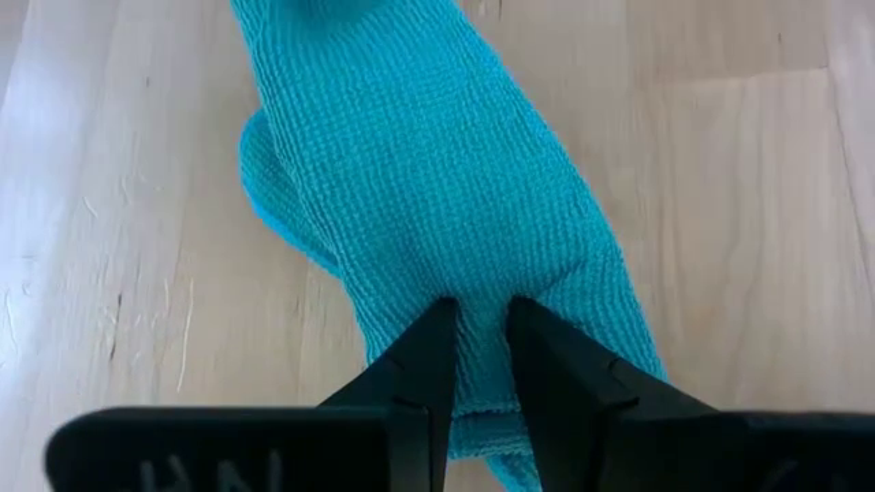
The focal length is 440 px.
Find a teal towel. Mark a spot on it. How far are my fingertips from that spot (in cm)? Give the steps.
Where the fingertips would meet: pixel (482, 327), depth ≈ 11.0 cm
Teal towel: pixel (438, 179), depth ≈ 10.2 cm
Ahead = object depth - fingertip depth = 10.2 - 11.0 = -0.8 cm
Right of the fingertips ≈ -1.1 cm
Down from the fingertips ≈ -3.5 cm
Distance = sqrt(ahead^2 + right^2 + down^2) = sqrt((-0.8)^2 + (-1.1)^2 + (-3.5)^2) = 3.8 cm
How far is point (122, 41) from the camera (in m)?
0.143
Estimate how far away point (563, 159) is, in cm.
9.9
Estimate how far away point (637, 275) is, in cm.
9.9
